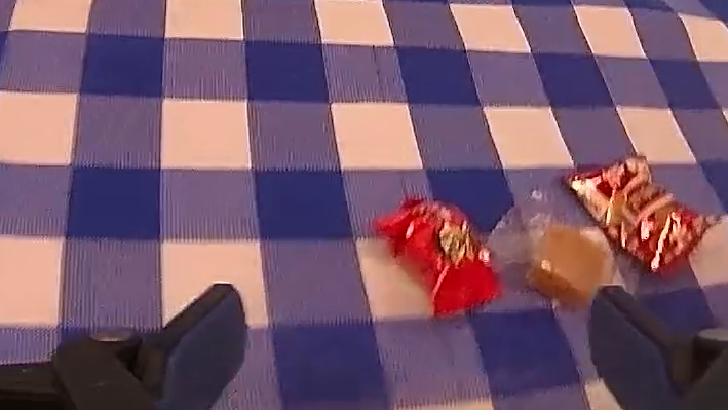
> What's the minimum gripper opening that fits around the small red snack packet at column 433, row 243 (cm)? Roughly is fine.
2
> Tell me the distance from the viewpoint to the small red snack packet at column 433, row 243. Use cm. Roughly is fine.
21
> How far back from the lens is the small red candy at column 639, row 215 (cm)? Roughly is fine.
24
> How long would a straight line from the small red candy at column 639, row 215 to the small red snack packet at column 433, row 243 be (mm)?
73
